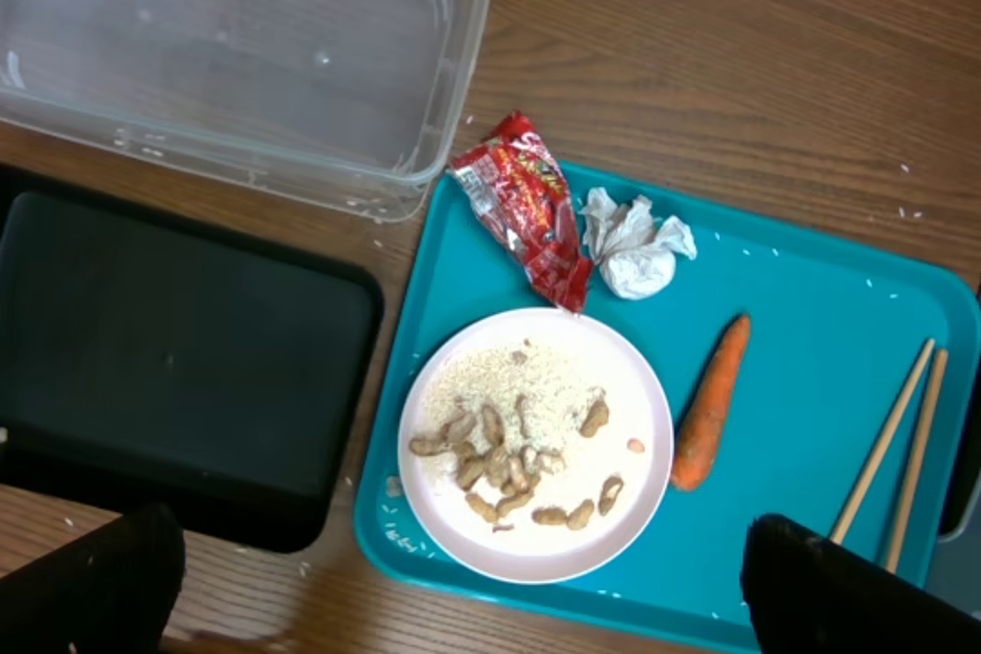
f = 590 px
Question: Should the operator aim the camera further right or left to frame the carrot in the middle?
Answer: right

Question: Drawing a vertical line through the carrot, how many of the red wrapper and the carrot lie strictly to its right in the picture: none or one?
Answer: none

